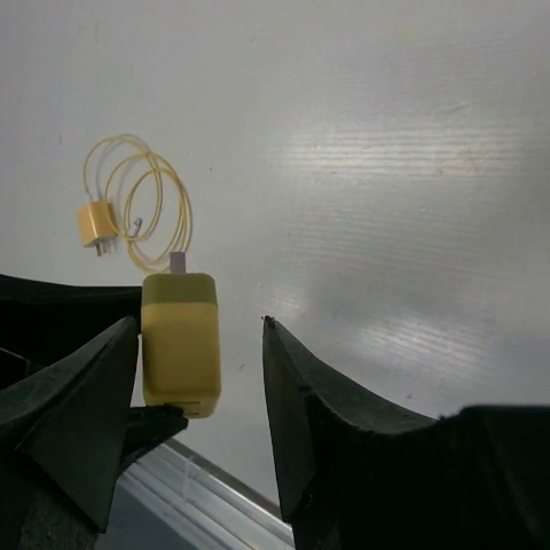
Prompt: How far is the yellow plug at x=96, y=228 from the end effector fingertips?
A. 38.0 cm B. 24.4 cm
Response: A.

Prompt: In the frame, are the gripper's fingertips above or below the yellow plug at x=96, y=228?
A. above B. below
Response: B.

